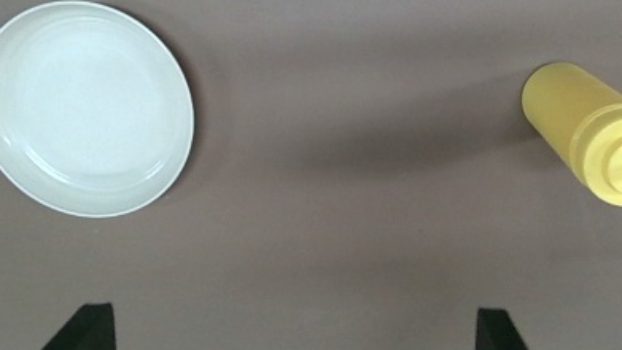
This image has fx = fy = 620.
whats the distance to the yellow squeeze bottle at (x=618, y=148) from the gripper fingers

283 millimeters.

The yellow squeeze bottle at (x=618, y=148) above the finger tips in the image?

Yes.

